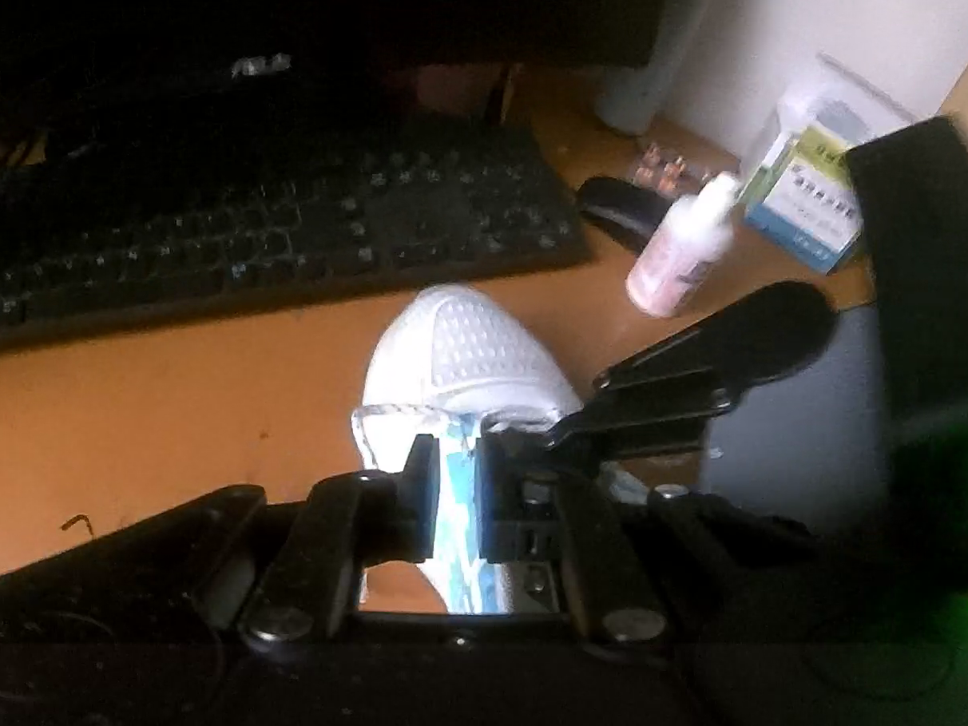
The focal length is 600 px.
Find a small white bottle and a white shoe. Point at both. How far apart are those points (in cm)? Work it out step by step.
Small white bottle: at (696, 232), depth ~ 33.9 cm
White shoe: at (453, 354), depth ~ 25.8 cm
Difference in the image plane ~ 16.1 cm
Depth difference = 33.9 - 25.8 = 8.1 cm
Total distance = sqrt(difference in the image plane**2 + depth difference**2) = sqrt(16.1**2 + 8.1**2) = 18.0 cm
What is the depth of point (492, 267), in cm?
36.3
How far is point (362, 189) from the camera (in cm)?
36.0
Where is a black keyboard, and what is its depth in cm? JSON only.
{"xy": [164, 213], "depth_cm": 30.8}
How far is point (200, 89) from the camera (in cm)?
25.2
